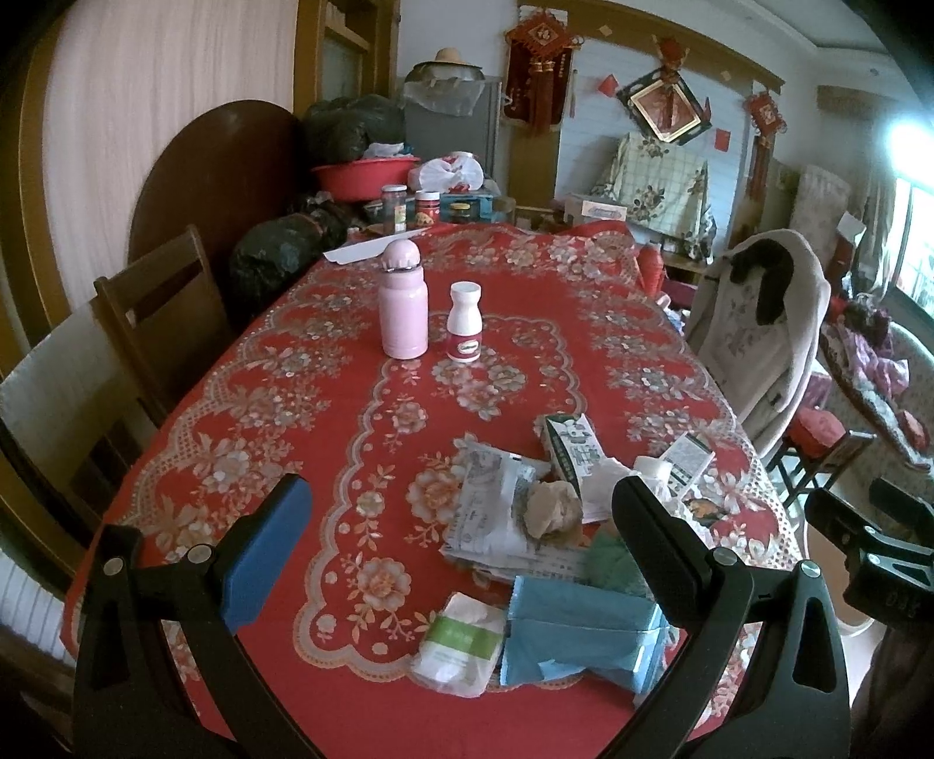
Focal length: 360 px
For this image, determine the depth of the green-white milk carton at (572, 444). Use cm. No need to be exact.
About 34 cm.
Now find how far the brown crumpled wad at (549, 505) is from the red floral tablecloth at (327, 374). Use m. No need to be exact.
About 0.35 m, straight-line.
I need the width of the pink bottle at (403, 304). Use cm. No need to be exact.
About 7 cm.
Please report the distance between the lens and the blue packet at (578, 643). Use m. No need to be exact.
0.19 m, roughly.
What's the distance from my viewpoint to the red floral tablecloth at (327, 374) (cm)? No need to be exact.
Around 48 cm.
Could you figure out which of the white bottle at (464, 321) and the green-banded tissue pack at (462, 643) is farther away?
The white bottle.
